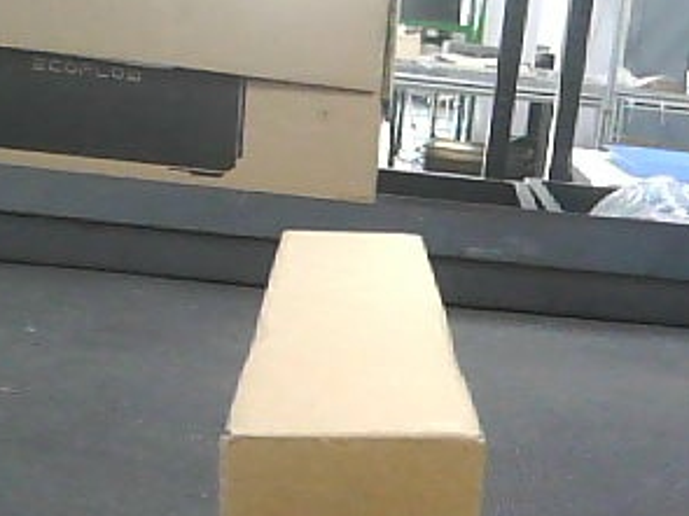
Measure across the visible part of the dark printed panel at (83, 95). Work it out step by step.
Real size ≈ 7.6 cm
Edge pixels: (77, 155), (88, 60)
Apparent size = √((88 - 77)² + (155 - 60)²) = 96 px
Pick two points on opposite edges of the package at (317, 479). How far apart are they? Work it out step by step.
Real size ≈ 5.2 cm
Edge pixels: (220, 479), (481, 481)
Apparent size = √((481 - 220)² + (481 - 479)²) = 261 px
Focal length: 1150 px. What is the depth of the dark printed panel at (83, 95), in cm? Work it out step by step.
Distance from the camera = focal length × real size / apparent size = 1150 × 7.6 / 96 = 91.0 cm
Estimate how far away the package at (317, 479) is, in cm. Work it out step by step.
Distance from the camera = focal length × real size / apparent size = 1150 × 5.2 / 261 = 22.9 cm
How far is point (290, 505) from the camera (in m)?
0.23
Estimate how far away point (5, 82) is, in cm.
92.1
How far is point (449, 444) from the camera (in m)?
0.23
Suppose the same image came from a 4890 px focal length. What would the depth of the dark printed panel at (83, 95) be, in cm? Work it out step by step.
Distance from the camera = focal length × real size / apparent size = 4890 × 7.6 / 96 = 387.1 cm
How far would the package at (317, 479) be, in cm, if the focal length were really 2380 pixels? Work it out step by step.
Distance from the camera = focal length × real size / apparent size = 2380 × 5.2 / 261 = 47.4 cm
